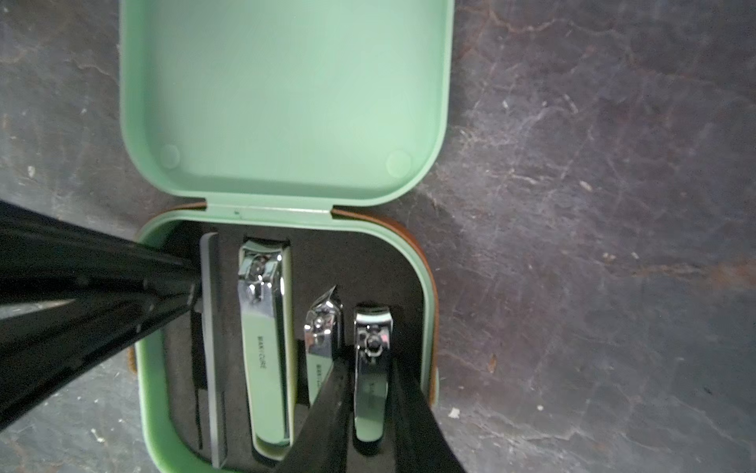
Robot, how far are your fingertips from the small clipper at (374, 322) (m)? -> 0.021 m
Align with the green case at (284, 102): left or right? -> left
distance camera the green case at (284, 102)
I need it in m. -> 0.093 m
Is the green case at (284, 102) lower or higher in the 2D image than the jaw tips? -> higher
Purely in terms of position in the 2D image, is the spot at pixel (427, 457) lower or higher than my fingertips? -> lower
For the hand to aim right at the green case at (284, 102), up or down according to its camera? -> up
